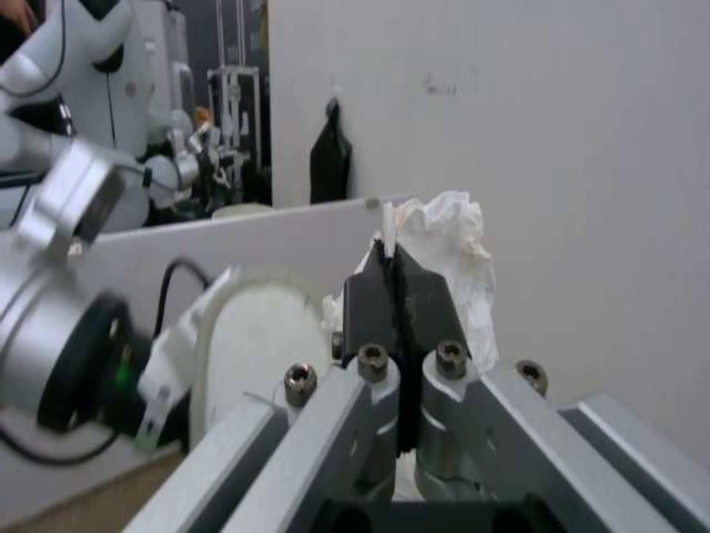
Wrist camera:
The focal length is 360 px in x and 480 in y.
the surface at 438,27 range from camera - 1013 mm
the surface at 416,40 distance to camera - 1090 mm
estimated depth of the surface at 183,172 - 1115 mm
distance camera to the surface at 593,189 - 728 mm
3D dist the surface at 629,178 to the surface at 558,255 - 178 mm
